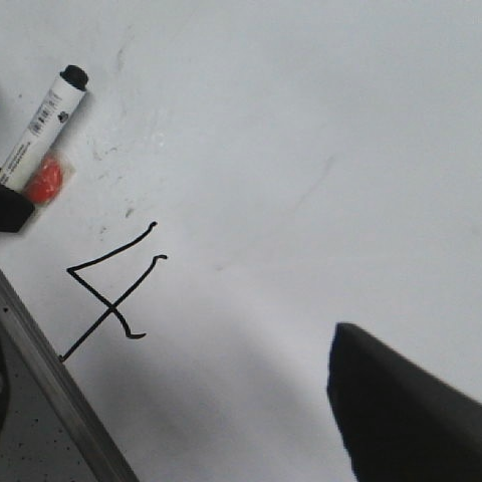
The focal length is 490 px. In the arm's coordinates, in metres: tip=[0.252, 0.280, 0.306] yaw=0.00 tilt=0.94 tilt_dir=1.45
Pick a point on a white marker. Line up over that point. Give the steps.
White marker: pixel (67, 90)
Where the gripper would land: (120, 469)
Offset right in the image ≈ -0.040 m
Offset up in the image ≈ 0.164 m
Image right, in the arm's axes = (cos(yaw), sin(yaw)) = (cos(0.00), sin(0.00)) = (1.000, 0.000)
Image up, in the arm's axes = (-sin(yaw), cos(yaw)) = (0.000, 1.000)
Move = offset right × image right + offset up × image up = -0.040 × (1.000, 0.000) + 0.164 × (0.000, 1.000) = (-0.040, 0.164) m
New position = tip + move = (0.252, 0.280) + (-0.040, 0.164) = (0.212, 0.444) m
Distance to move = √((-0.040)² + 0.164²) = 0.169 m
Lined up to begin with (within 0.02 m)? 0.169 ≥ 0.02, so no
